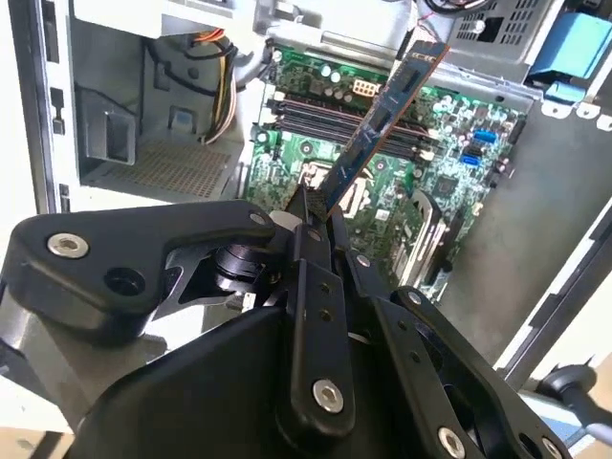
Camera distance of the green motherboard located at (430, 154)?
348 mm
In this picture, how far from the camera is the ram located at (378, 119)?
146 mm
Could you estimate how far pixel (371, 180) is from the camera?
375 mm
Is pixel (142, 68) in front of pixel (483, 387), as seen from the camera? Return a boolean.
False
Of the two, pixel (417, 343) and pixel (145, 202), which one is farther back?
Pixel (145, 202)
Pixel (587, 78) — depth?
203 mm
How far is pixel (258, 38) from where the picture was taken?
217 mm
